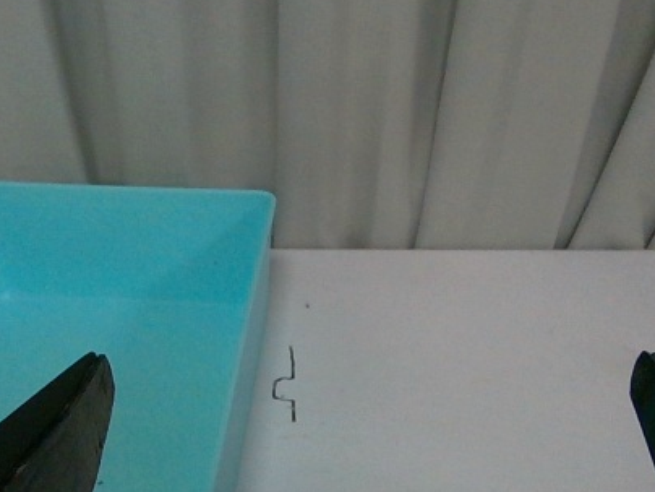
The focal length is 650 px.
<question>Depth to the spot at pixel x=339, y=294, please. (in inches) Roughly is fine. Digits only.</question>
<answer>21</answer>
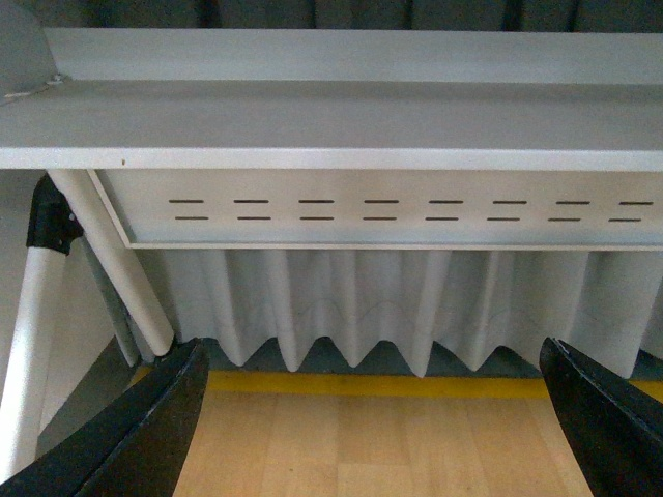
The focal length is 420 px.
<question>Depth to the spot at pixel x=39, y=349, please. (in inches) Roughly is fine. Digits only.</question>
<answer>19</answer>
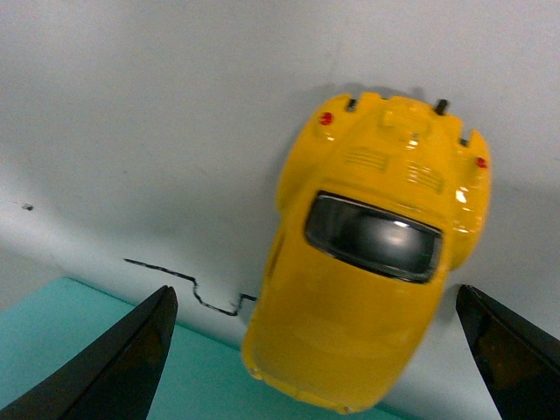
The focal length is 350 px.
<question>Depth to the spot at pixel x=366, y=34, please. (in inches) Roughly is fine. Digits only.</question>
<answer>3</answer>
